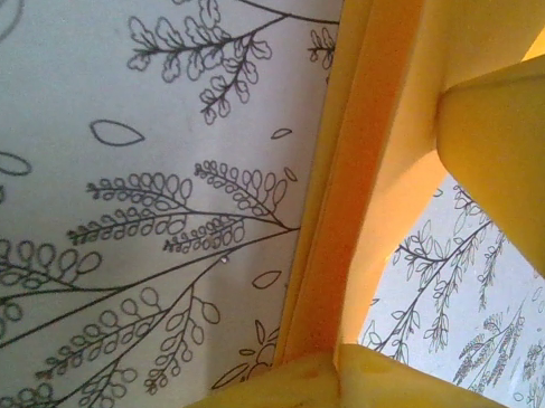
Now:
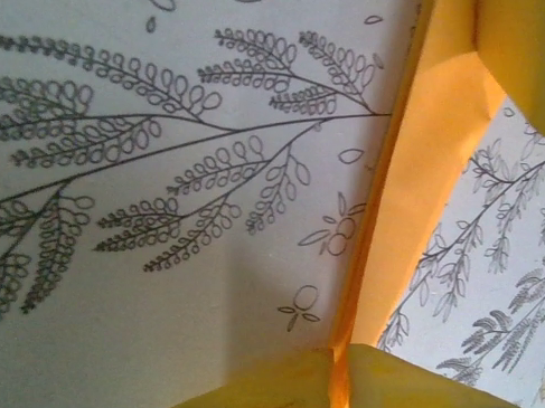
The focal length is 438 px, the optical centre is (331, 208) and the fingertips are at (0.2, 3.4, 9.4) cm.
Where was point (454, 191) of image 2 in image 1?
[385, 285]
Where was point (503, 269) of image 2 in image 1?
[444, 346]
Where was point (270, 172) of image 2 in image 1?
[170, 321]
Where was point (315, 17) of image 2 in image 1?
[212, 144]
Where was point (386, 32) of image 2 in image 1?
[296, 143]
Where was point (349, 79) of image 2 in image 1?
[258, 201]
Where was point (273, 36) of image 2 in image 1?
[162, 175]
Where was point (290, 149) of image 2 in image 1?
[193, 290]
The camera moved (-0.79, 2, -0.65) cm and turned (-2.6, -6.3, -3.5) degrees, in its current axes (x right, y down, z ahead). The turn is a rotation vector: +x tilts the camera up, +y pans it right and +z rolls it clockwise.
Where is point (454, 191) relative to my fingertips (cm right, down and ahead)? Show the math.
Same point in image 1: (385, 285)
Lens distortion: small
Without the rotation = (385, 285) rotated by (2.6, 6.3, 3.5) degrees = (430, 271)
Parallax in y = 271 − 191 = 80 px
Pixels from centre = 271 − 208 = 63 px
Depth = (focal length × move down − pixels from centre × move ahead) ÷ parallax = (438 × 2 − 63 × (-0.65)) ÷ 80 = (876 − (-40.95)) ÷ 80 = 916.95 ÷ 80 = 11.5 cm
Right of the camera = (x − centre x) × depth ÷ focal length = (454 − 331) × 11.5 ÷ 438 = 3.2 cm
Down from the camera = (y − centre y) × depth ÷ focal length = (191 − 208) × 11.5 ÷ 438 = -0.4 cm
From the fingertips = (right, down, depth) − fingertips = (3.2, -0.4, 11.5) − (0.2, 3.4, 9.4) = (3.0, -3.8, 2.1) cm
If I closed now, would that point be between the fingertips? no
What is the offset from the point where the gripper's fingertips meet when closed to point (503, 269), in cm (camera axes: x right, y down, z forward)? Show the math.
Same point in image 1: (444, 346)
Lens distortion: small
Without the rotation = (444, 346) rotated by (2.6, 6.3, 3.5) degrees = (487, 337)
Parallax in y = 337 − 269 = 68 px
Pixels from centre = 337 − 208 = 129 px
Depth = (focal length × move down − pixels from centre × move ahead) ÷ parallax = (438 × 2 − 129 × (-0.65)) ÷ 68 = (876 − (-83.85)) ÷ 68 = 959.85 ÷ 68 = 14.1 cm
Right of the camera = (x − centre x) × depth ÷ focal length = (503 − 331) × 14.1 ÷ 438 = 5.5 cm
Down from the camera = (y − centre y) × depth ÷ focal length = (269 − 208) × 14.1 ÷ 438 = 2.0 cm
From the fingertips = (right, down, depth) − fingertips = (5.5, 2.0, 14.1) − (0.2, 3.4, 9.4) = (5.3, -1.4, 4.7) cm
If I closed now, would that point be between the fingertips? no
